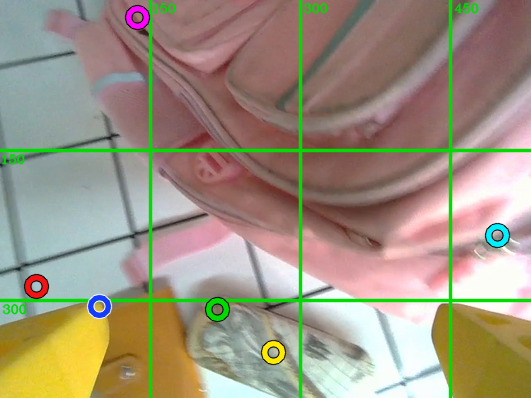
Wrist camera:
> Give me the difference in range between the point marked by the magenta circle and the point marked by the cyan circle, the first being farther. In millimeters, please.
119
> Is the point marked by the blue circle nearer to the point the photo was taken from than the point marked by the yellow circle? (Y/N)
Y
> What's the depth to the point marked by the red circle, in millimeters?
286
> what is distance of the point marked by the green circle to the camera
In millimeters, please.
266
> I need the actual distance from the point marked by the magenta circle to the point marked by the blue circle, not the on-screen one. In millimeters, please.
260
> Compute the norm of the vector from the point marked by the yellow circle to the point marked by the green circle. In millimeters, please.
57
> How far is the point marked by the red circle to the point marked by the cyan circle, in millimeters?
342
